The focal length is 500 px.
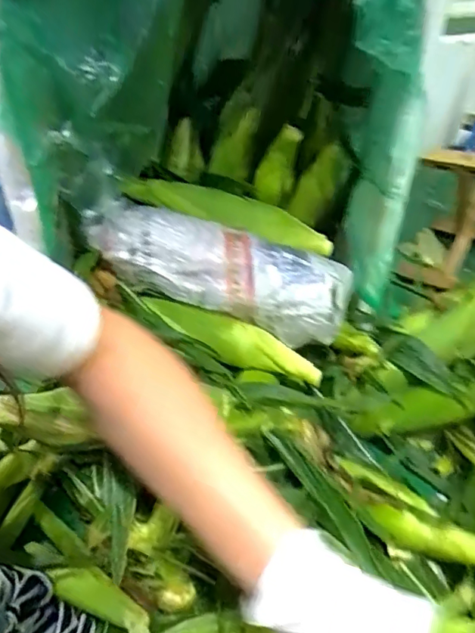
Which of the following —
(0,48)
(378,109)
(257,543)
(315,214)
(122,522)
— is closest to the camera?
(257,543)

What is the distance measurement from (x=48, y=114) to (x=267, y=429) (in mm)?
391

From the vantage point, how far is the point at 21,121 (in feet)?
1.60

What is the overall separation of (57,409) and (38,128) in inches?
11.16

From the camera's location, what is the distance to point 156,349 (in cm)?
35.1

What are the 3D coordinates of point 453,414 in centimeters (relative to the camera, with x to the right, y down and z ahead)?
(25.8, 11.8, 59.8)

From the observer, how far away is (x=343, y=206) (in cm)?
69.9

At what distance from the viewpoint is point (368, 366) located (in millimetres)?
631

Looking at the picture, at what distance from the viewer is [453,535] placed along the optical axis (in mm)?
498

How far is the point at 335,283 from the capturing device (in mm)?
611

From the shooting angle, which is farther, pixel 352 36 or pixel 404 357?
pixel 404 357

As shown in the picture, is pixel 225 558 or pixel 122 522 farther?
pixel 122 522

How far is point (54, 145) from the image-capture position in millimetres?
525

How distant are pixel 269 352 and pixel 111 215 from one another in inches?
10.11

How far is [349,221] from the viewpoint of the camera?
69.7 centimetres

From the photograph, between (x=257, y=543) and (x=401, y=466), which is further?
(x=401, y=466)

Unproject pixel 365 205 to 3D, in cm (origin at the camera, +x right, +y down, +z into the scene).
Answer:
(16.5, -14.2, 64.9)

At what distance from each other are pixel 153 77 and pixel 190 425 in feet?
1.13

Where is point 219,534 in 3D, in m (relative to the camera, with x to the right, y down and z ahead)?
(-0.012, 0.142, 0.322)

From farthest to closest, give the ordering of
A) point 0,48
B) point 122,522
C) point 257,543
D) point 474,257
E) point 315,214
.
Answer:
1. point 474,257
2. point 315,214
3. point 0,48
4. point 122,522
5. point 257,543

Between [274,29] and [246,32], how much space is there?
1.94 inches

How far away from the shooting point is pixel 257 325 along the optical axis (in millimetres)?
629

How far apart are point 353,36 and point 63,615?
0.60m
